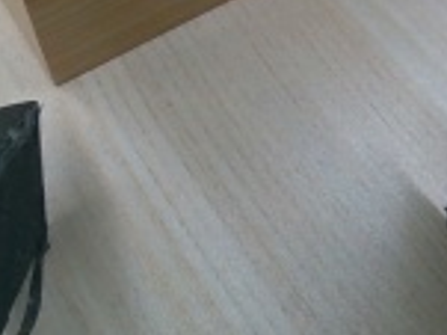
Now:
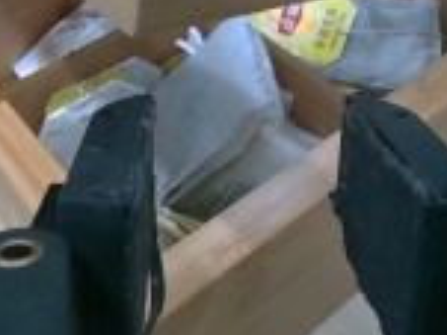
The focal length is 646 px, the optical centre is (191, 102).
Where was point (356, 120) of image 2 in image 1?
on the gripper
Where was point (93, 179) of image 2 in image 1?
on the gripper
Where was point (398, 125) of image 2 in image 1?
on the gripper
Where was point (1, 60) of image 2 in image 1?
out of view
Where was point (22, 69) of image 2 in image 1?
out of view
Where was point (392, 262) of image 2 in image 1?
on the gripper
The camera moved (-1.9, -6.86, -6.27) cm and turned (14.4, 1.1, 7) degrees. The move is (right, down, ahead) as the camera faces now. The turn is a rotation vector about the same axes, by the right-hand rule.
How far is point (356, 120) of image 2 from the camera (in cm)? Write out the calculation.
Match in image 1: it moves with the camera, so can't triangulate
Depth ≈ 9.2 cm
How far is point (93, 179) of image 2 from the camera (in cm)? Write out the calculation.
Match in image 1: it moves with the camera, so can't triangulate
Depth ≈ 7.5 cm
